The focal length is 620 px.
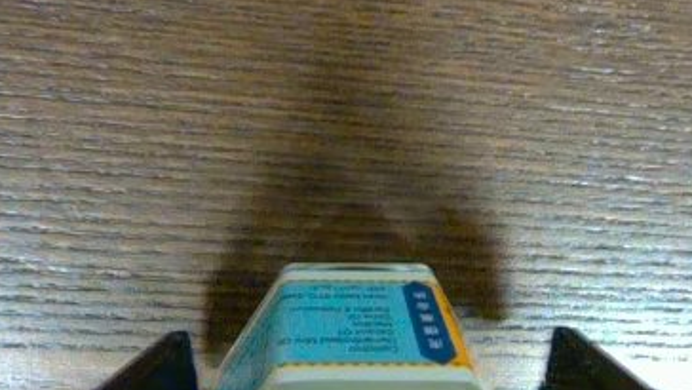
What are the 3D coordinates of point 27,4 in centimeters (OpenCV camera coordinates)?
(-4.5, -2.7, 8.7)

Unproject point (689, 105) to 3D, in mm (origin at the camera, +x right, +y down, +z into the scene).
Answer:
(55, -14, 95)

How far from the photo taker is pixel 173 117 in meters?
0.093

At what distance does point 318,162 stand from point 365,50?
19 mm

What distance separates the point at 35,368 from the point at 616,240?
9.7 centimetres

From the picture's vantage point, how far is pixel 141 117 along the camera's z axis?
0.304 feet

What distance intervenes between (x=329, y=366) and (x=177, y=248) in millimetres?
38

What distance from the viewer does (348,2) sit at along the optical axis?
0.291 feet

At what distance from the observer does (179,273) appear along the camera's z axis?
0.100 meters

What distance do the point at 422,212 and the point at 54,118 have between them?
0.057 meters

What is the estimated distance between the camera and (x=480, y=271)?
4.01 inches

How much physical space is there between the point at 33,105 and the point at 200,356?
4.7cm

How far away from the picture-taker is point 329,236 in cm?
9.9

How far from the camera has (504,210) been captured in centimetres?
9.9

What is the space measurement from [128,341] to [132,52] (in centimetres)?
4.6

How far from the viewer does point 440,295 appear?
0.284 ft

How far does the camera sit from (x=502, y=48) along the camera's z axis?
0.300 feet

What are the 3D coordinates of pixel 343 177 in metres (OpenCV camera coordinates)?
(0.000, -0.003, 0.096)
